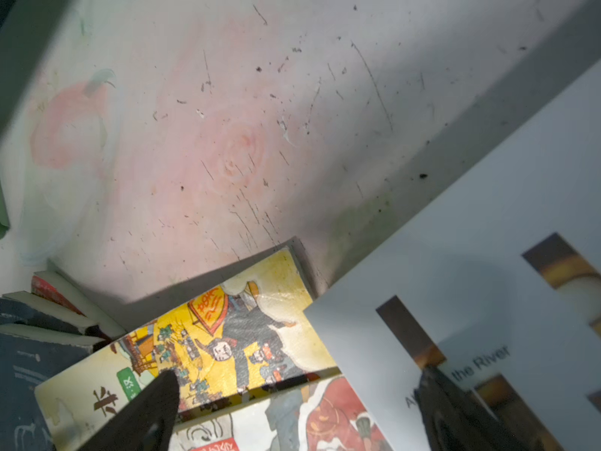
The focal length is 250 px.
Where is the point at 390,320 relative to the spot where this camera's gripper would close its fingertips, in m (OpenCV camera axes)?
(0.038, -0.019, 0.007)

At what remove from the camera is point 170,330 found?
6.20 inches

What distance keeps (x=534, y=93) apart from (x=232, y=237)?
0.164m

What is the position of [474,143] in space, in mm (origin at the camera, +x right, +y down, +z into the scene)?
(76, -33, 114)

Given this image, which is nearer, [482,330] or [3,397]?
[482,330]

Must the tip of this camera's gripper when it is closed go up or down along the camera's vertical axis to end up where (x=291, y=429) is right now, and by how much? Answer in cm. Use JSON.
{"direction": "down", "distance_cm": 5.0}

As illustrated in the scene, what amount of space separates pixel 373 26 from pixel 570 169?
0.339 ft

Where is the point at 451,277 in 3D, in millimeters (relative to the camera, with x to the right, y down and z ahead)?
(54, 17, 92)

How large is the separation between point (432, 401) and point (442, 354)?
0.016 metres

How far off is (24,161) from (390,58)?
1.397 ft

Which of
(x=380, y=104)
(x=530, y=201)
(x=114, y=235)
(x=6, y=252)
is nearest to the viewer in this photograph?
(x=530, y=201)

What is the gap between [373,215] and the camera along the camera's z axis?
0.433 feet

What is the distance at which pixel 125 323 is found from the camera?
0.219 metres

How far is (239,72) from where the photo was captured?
0.549 ft

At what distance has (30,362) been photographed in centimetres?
20.8

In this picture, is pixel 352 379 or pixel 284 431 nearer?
pixel 352 379

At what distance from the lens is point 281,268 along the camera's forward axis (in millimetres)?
135

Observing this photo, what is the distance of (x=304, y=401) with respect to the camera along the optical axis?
0.133 m

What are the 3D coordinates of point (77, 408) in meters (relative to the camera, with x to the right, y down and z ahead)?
(-0.167, 0.128, 0.180)

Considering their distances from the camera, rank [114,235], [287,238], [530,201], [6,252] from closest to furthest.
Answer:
[530,201]
[287,238]
[114,235]
[6,252]

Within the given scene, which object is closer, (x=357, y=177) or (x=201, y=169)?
(x=357, y=177)

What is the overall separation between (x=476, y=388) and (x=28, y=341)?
0.322 metres

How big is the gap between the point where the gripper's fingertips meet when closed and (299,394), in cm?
5.0

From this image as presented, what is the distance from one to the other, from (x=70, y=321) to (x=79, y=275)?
0.059 meters

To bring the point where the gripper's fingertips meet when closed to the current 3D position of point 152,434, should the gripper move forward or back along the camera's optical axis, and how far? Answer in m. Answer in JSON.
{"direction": "back", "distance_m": 0.017}

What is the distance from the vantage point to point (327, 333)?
111 mm

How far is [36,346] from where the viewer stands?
20.3cm
